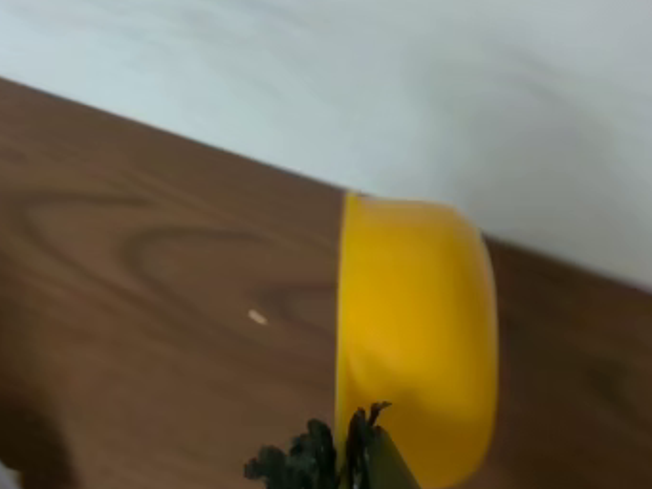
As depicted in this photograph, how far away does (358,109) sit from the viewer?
0.409 meters

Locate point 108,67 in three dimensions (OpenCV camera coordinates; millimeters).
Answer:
(-159, -129, 456)

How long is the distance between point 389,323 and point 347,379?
0.012m

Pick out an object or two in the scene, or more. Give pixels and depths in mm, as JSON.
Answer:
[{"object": "bright yellow scoop", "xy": [415, 335], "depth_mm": 110}, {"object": "white wall", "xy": [486, 54], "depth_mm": 345}]

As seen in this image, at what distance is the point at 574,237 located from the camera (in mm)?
438

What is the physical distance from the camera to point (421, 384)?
0.109 m

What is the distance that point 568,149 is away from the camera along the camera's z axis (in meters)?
0.379

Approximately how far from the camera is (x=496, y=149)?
0.398 metres

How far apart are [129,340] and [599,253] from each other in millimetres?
330

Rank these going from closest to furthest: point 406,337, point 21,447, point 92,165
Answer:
point 406,337 < point 21,447 < point 92,165

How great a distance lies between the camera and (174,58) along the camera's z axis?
42.4cm

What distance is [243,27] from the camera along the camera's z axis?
38.5cm

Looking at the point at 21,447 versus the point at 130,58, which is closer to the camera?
the point at 21,447

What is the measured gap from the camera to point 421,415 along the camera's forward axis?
0.110m

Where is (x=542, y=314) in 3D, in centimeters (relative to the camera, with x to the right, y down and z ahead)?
(15.2, 4.9, 43.4)

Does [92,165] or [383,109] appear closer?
[383,109]

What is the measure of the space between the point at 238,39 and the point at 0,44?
21.1 cm

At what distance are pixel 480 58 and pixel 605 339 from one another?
0.215m
